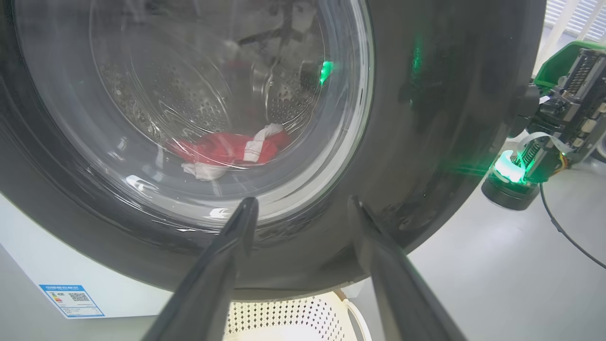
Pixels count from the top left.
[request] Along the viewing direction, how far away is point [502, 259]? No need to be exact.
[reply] 69 cm
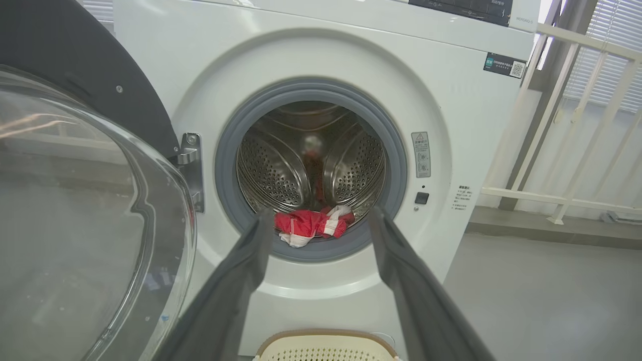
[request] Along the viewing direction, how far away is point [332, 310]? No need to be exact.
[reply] 51 cm
